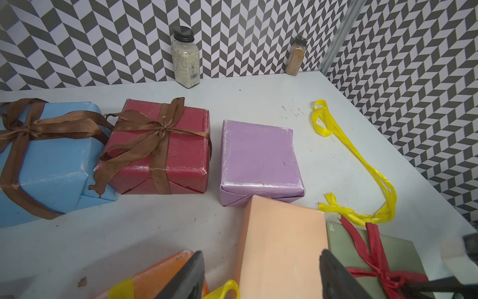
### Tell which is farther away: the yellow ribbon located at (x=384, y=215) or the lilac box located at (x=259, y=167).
The yellow ribbon.

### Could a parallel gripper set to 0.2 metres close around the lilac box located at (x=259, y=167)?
Yes.

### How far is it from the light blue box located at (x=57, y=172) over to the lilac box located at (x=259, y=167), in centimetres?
25.7 centimetres.

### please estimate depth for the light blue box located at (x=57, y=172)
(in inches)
7.8 inches.

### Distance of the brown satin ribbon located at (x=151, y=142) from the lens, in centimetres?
24.6 centimetres.

